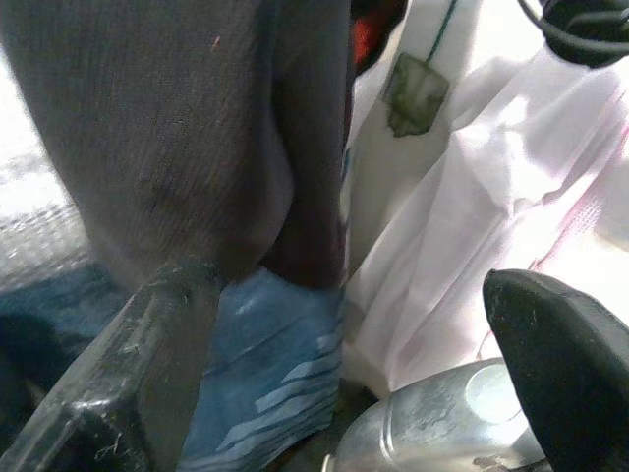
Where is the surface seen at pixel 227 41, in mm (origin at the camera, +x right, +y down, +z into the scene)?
(-20, -43, 89)

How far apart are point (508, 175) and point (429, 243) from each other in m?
0.145

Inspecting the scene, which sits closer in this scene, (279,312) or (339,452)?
(339,452)

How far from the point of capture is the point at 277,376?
56.6 centimetres

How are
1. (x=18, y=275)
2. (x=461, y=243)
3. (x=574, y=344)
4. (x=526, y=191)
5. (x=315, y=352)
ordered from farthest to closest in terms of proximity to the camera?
(x=315, y=352) > (x=461, y=243) > (x=526, y=191) > (x=18, y=275) > (x=574, y=344)

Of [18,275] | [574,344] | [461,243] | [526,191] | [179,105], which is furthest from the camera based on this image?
[461,243]

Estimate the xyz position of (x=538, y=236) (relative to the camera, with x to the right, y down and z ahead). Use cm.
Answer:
(23.6, 0.1, 42.6)

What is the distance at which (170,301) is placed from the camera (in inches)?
2.88

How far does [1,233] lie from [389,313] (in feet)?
1.683

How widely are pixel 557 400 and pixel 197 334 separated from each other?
0.233 ft

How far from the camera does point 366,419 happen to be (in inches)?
16.00

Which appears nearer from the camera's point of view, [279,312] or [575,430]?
[575,430]

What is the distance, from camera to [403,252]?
577mm

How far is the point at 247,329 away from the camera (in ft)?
1.580

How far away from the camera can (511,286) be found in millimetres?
91

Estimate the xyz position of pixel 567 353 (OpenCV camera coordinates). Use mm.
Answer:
(45, 21, 71)

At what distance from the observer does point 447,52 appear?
0.483 metres

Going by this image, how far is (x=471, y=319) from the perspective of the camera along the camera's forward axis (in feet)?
1.636

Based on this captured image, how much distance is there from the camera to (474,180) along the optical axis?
17.11 inches

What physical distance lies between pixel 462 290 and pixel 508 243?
0.293 feet

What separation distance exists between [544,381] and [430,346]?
21.09 inches

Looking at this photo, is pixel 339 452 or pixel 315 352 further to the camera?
pixel 315 352

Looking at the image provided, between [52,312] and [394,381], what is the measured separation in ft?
1.744
